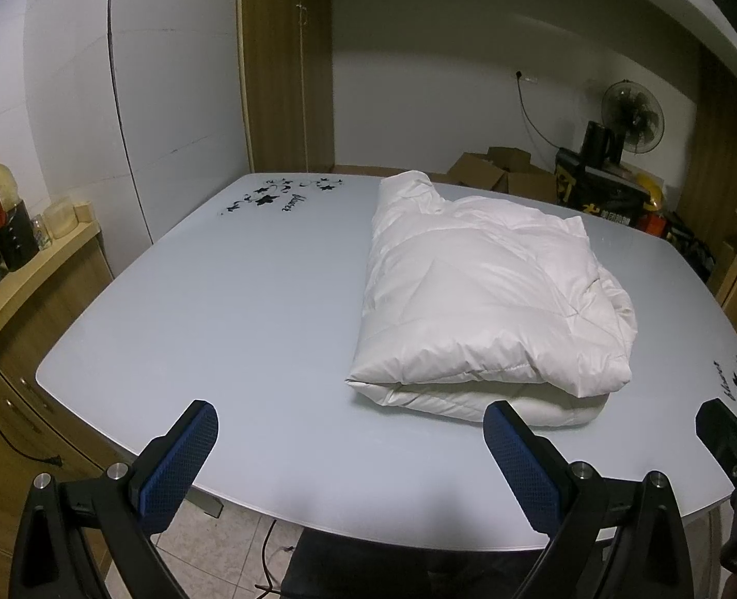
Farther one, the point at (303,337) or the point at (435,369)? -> The point at (303,337)
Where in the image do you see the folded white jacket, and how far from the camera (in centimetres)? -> (486,294), 31cm
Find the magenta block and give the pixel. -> Not in the image
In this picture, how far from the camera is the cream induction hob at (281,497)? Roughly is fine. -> Not in the image
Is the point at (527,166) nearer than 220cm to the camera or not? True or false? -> True
